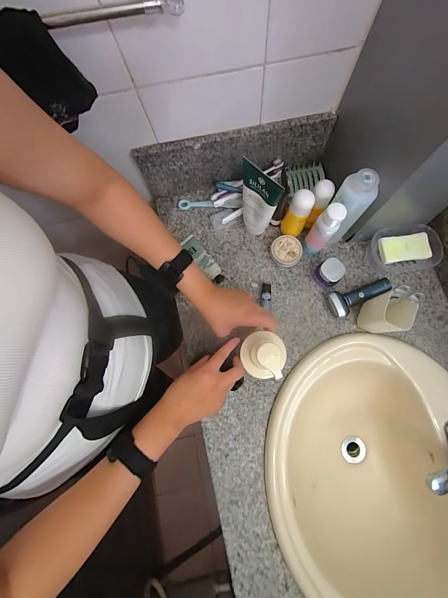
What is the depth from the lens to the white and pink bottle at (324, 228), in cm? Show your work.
Edges: (342, 204), (305, 253)
Real size parallel to the image plane ≈ 12.5 cm
Size in the image = √((342 − 305)² + (253 − 204)²) = 61 px
Focal length ≈ 270 px
Distance from the camera = focal length × real size ÷ size in the image = 270 × 12.5 ÷ 61 = 55.3 cm
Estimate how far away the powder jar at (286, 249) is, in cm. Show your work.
Edges: (270, 251), (302, 251)
Real size parallel to the image plane ≈ 7.3 cm
Size in the image = 302 − 270 = 32 px
Distance from the camera = focal length × real size ÷ size in the image = 270 × 7.3 ÷ 32 = 61.6 cm
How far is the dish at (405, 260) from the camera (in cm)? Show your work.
Edges: (367, 254), (442, 244)
Real size parallel to the image plane ≈ 17.1 cm
Size in the image = √((442 − 367)² + (254 − 244)²) = 76 px
Distance from the camera = focal length × real size ÷ size in the image = 270 × 17.1 ÷ 76 = 60.8 cm
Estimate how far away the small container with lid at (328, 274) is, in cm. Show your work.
Edges: (318, 283), (340, 261)
Real size parallel to the image plane ≈ 6.8 cm
Size in the image = √((340 − 318)² + (283 − 261)²) = 31 px
Distance from the camera = focal length × real size ÷ size in the image = 270 × 6.8 ÷ 31 = 59.2 cm
